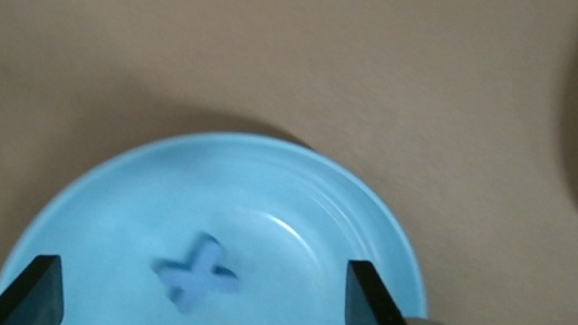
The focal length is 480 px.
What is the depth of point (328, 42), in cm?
23.0
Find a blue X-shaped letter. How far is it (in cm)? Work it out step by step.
Location: (197, 269)
Endpoints: (167, 291), (221, 261)
Apparent size = √((221 - 167)² + (291 - 261)²) = 62 px
Actual size ≈ 2.9 cm
Distance from the camera = focal length × actual size / apparent size = 480 × 2.9 / 62 = 22.5 cm
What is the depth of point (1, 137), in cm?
21.4
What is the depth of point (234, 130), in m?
0.23
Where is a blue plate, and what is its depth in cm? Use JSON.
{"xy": [294, 208], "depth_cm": 22.9}
